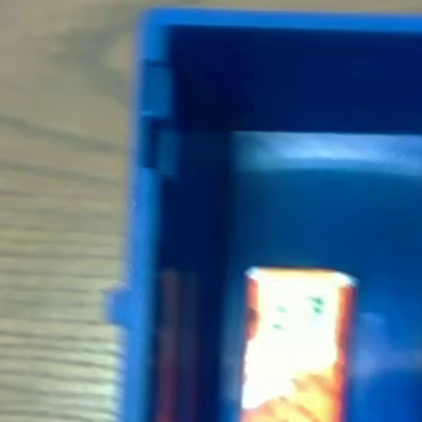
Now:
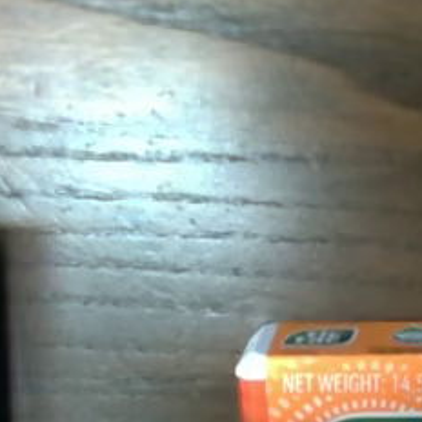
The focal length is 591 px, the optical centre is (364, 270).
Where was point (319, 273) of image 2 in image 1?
out of view
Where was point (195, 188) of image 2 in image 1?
out of view
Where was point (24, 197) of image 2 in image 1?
out of view
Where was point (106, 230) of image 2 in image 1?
out of view
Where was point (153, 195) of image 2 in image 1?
out of view
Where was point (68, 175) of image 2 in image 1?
out of view
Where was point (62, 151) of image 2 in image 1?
out of view
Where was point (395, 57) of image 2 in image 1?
out of view
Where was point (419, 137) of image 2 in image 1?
out of view
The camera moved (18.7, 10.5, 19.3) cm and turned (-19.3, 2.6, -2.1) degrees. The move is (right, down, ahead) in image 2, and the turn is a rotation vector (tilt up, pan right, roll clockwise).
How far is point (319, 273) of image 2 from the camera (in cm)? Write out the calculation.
Match in image 1: out of view, so can't triangulate
Depth ≈ 9.4 cm
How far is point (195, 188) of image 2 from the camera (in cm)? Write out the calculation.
Match in image 1: out of view, so can't triangulate
Depth ≈ 9.0 cm
